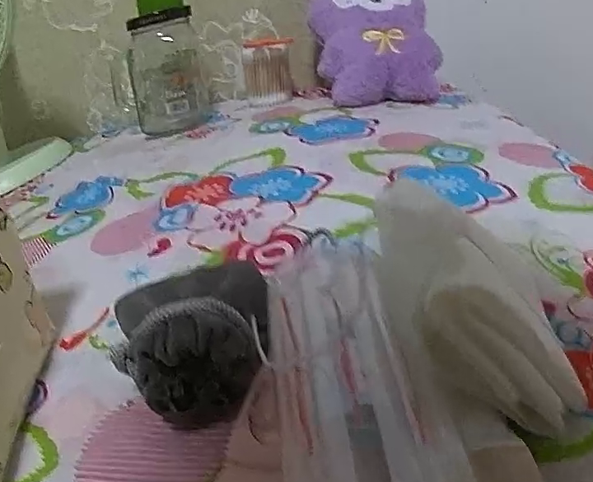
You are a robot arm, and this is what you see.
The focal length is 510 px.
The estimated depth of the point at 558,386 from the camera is 0.123 m.
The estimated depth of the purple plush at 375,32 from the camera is 0.526 m.
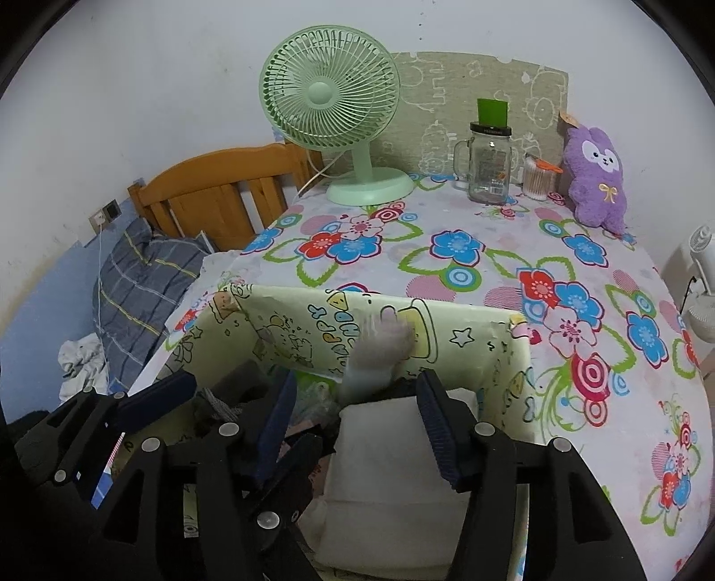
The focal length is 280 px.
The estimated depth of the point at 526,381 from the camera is 0.101 m.
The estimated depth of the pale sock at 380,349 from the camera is 0.156 m.
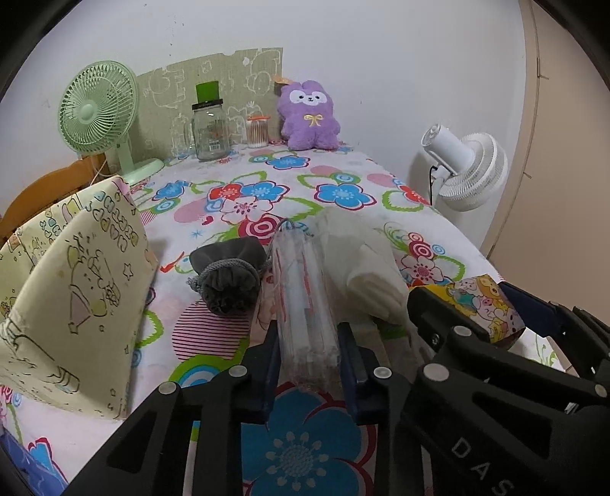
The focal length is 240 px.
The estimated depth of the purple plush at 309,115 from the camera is 0.454 m.
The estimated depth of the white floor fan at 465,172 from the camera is 0.537 m.
